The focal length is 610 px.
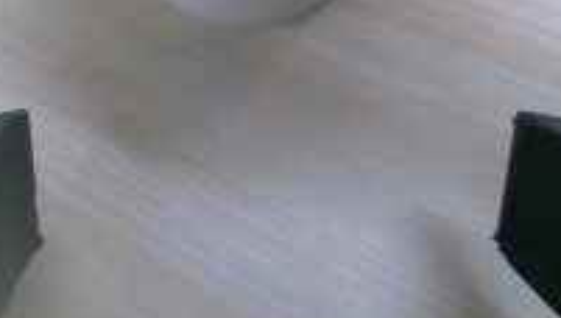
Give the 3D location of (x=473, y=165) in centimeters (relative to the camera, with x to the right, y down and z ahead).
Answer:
(4.0, 0.1, 13.4)

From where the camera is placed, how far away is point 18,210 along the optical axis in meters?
0.09

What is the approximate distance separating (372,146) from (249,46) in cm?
3.7

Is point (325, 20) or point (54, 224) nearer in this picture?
point (54, 224)

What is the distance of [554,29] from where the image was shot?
0.15 m

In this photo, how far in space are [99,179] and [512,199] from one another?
0.08 meters

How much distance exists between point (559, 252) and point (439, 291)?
0.121ft

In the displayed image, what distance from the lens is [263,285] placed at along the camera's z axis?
0.12m

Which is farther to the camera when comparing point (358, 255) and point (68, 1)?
point (68, 1)

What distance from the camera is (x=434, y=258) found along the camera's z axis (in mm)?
124

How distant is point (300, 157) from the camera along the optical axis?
13.2cm

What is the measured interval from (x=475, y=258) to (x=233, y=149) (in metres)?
0.05

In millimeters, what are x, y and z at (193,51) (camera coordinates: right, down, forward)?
(-21, -26, 142)

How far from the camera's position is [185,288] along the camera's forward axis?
117mm

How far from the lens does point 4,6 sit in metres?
0.14

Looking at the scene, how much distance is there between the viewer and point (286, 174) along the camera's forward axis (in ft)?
0.43

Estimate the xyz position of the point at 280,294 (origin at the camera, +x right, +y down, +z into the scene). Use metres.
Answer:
(0.000, 0.025, 0.118)

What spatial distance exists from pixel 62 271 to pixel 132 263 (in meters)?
0.01

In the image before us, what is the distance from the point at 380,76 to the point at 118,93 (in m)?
0.06

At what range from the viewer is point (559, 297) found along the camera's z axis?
89 mm
